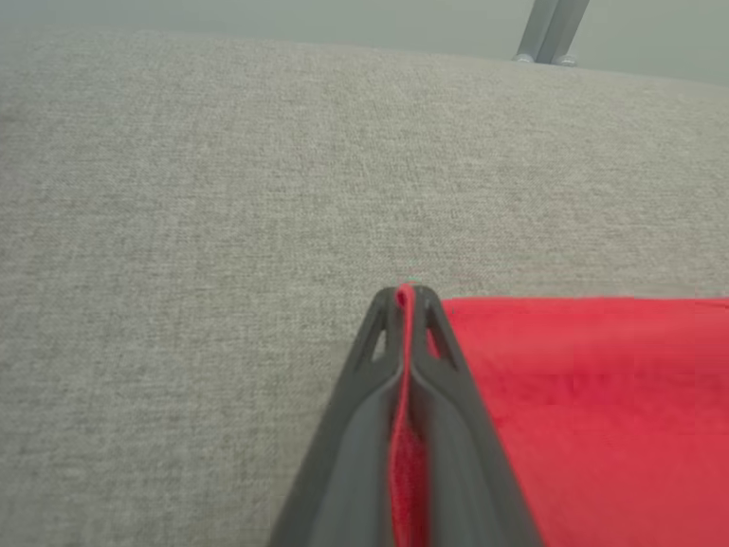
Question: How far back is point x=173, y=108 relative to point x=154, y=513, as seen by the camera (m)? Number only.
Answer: 0.093

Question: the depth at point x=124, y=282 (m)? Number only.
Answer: 0.129

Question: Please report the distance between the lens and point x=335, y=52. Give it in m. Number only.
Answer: 0.249

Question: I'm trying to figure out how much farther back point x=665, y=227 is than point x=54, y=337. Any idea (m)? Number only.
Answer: 0.050

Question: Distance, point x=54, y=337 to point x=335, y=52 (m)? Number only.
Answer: 0.198

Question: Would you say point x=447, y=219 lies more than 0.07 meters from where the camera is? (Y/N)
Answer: Y

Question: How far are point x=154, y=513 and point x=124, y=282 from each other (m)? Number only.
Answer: 0.062

